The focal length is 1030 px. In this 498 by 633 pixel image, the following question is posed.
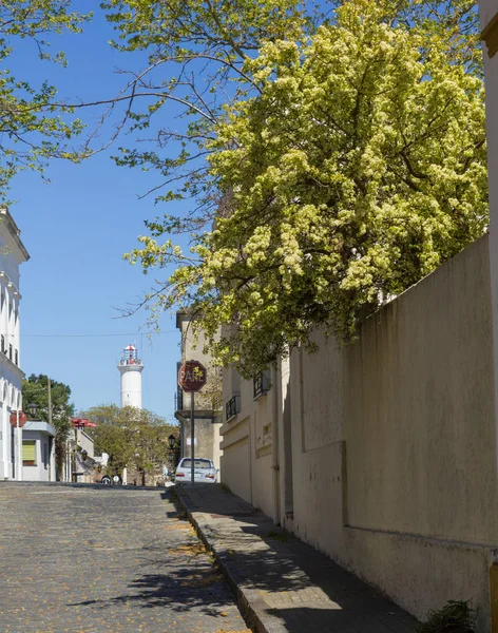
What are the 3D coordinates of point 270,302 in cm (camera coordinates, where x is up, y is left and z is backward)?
(14, -21, -980)

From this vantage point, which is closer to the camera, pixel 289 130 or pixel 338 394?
pixel 289 130

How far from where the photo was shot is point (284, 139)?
9703 millimetres

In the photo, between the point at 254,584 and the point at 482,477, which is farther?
the point at 254,584

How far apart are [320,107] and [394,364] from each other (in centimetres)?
246

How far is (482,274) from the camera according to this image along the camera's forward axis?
6.64 m

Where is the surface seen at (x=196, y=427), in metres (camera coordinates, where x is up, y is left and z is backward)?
(-4.76, 2.23, -43.91)

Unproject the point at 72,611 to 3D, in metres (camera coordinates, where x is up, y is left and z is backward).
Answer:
(-2.72, 1.63, -9.45)

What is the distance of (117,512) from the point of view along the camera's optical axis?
1989 centimetres

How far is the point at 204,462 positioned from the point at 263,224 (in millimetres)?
26006

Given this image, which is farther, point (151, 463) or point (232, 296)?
point (151, 463)

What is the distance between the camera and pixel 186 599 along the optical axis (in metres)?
10.1

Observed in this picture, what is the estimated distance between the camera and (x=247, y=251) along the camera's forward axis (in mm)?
9453

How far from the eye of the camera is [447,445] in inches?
288

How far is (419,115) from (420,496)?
356 centimetres

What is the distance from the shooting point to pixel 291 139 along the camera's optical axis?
385 inches

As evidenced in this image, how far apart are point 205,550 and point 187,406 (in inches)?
1269

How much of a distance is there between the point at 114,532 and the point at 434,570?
9.68 metres

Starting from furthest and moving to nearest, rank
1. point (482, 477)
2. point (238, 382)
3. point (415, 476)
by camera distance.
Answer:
point (238, 382)
point (415, 476)
point (482, 477)

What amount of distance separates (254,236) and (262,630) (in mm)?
3511

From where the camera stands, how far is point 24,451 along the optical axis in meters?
56.6

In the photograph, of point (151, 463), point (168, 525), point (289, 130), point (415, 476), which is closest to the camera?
point (415, 476)

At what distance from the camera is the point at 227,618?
9070mm
